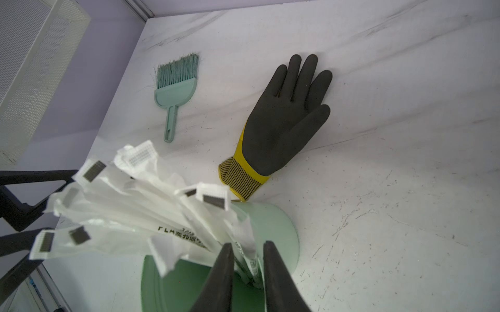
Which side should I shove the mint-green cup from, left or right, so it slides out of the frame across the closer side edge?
Right.
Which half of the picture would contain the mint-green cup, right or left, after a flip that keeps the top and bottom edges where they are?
Right.
